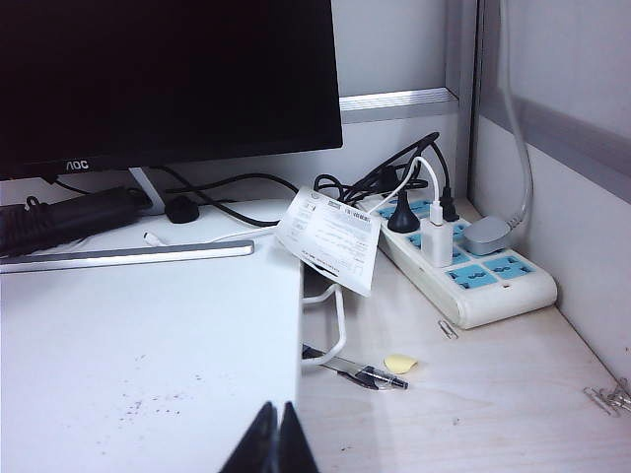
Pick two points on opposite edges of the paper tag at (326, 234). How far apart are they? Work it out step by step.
Actual span ≈ 10.7 cm
Endpoints: (285, 214), (374, 259)
Span in pixels = √((374 − 285)² + (259 − 214)²) = 100 px
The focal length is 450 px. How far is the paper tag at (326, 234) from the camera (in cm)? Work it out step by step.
Distance from the camera = focal length × actual span ÷ span in pixels = 450 × 10.7 ÷ 100 = 48.1 cm
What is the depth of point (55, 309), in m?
0.387
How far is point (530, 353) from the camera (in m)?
0.375
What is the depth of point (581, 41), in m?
0.362
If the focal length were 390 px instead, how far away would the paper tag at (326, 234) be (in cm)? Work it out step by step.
Distance from the camera = focal length × actual span ÷ span in pixels = 390 × 10.7 ÷ 100 = 41.7 cm
